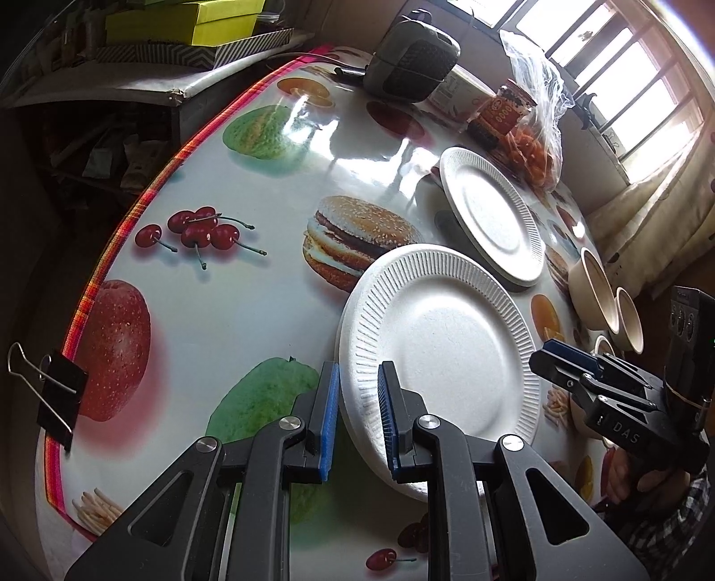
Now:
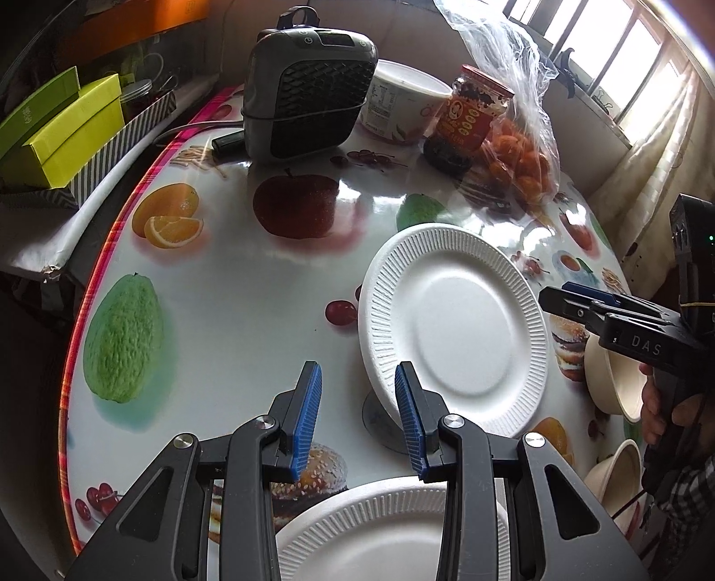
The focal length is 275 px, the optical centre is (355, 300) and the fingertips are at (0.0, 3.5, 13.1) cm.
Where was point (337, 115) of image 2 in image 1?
[427, 81]
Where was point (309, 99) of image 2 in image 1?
[418, 63]
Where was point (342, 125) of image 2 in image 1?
[426, 89]
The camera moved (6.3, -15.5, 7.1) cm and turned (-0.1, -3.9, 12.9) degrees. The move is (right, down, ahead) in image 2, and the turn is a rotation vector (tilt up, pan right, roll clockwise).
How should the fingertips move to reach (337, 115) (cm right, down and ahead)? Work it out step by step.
Match in image 1: (427, 81)
Lens distortion: too large to triangulate
Depth ~ 20.6 cm
Right of the camera ~ -1.7 cm
Down from the camera ~ -16.5 cm
From the fingertips = (right, down, depth) - fingertips = (-1.7, -16.5, 20.6) - (0.0, 3.5, 13.1) = (-1.7, -20.0, 7.5) cm
Between the fingers? no
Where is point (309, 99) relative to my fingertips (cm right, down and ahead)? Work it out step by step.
Match in image 1: (418, 63)
Lens distortion: too large to triangulate
Depth ~ 17.3 cm
Right of the camera ~ -3.6 cm
Down from the camera ~ -15.9 cm
From the fingertips = (right, down, depth) - fingertips = (-3.6, -15.9, 17.3) - (0.0, 3.5, 13.1) = (-3.6, -19.4, 4.2) cm
Between the fingers? no
